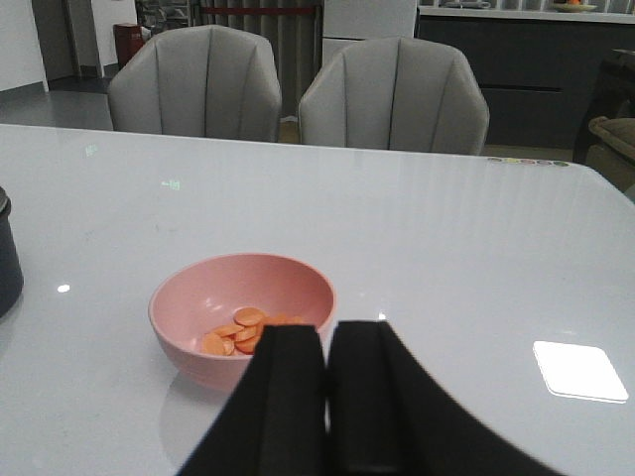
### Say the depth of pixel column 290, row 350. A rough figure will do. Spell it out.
Ten centimetres

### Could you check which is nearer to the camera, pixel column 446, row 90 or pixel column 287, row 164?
Pixel column 287, row 164

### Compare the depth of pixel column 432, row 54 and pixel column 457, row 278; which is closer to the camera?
Pixel column 457, row 278

